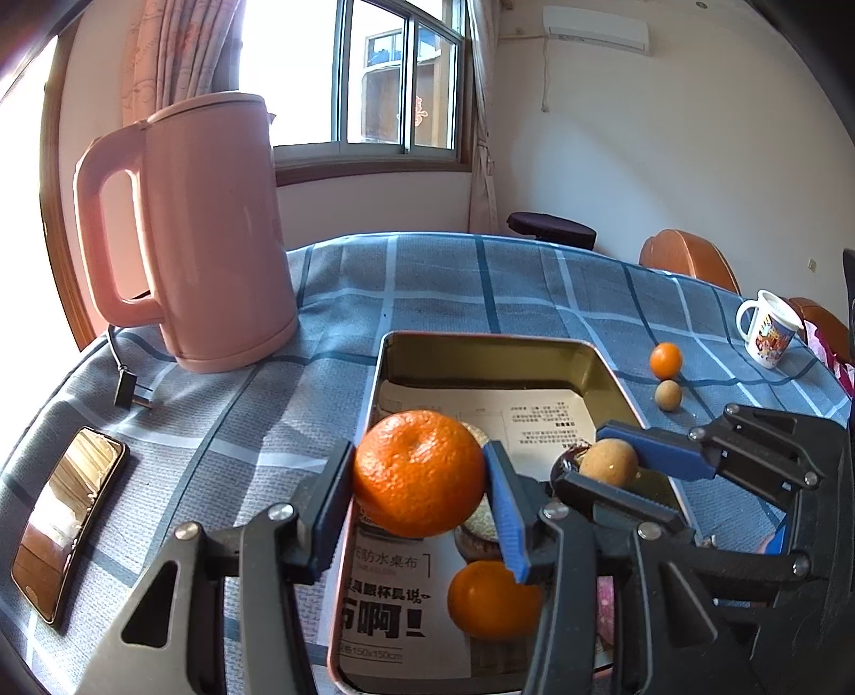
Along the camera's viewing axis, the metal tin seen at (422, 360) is 8.8 in out.
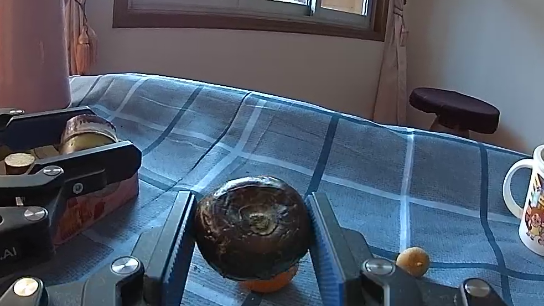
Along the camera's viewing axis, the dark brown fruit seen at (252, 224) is 3.9 in out.
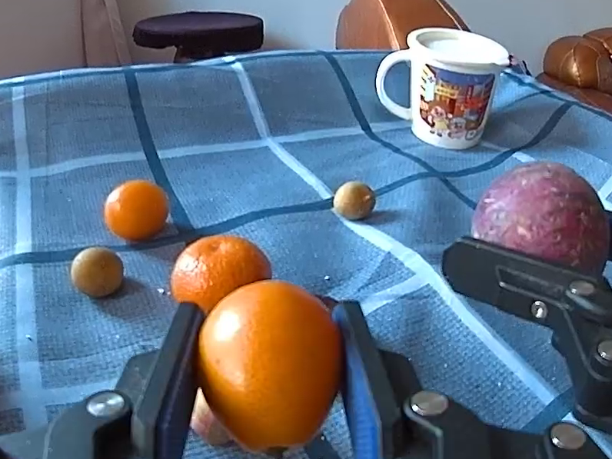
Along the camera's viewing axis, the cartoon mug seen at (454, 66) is 14.6 in out.
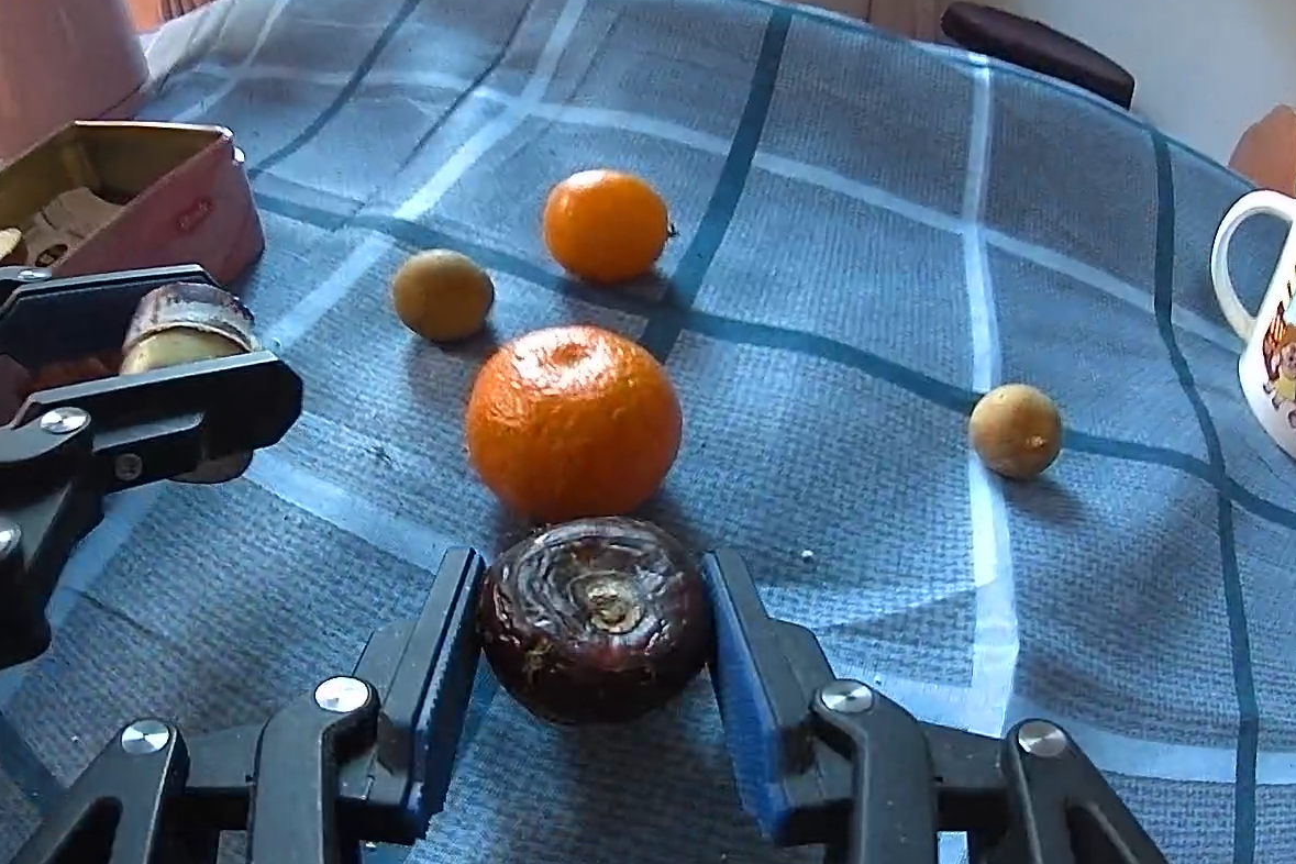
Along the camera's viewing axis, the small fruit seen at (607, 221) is 8.0 in out.
